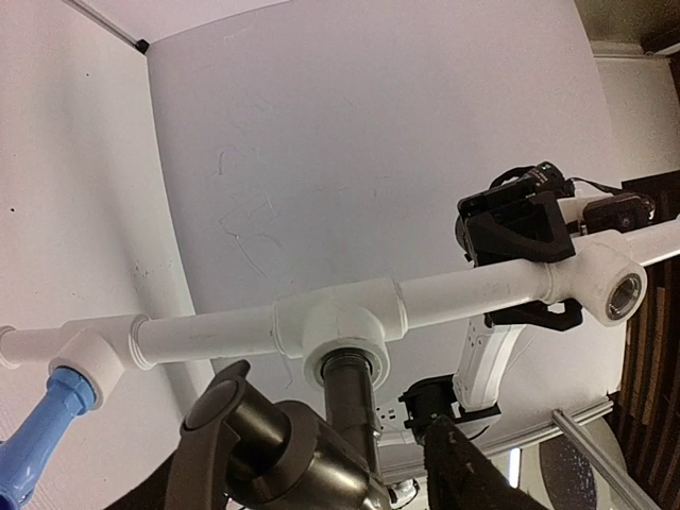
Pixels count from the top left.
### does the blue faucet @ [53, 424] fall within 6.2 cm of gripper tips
No

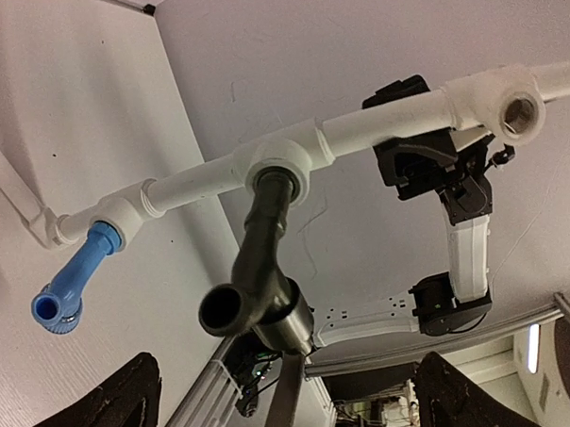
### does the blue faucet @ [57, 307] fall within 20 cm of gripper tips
Yes

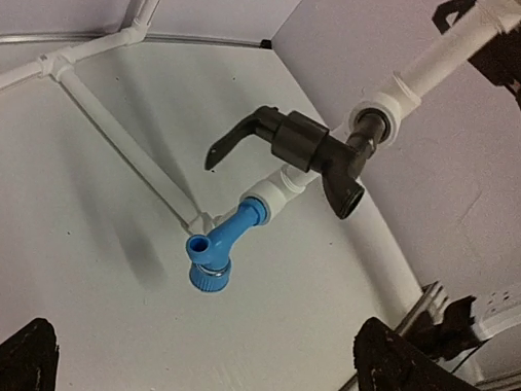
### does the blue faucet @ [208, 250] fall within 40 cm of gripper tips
Yes

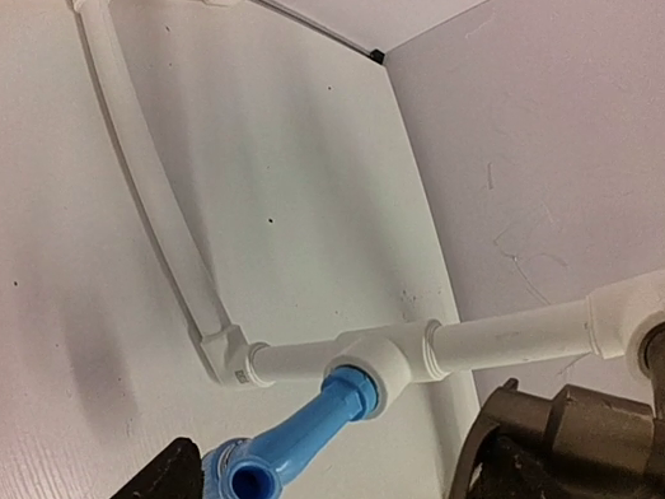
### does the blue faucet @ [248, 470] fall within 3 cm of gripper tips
No

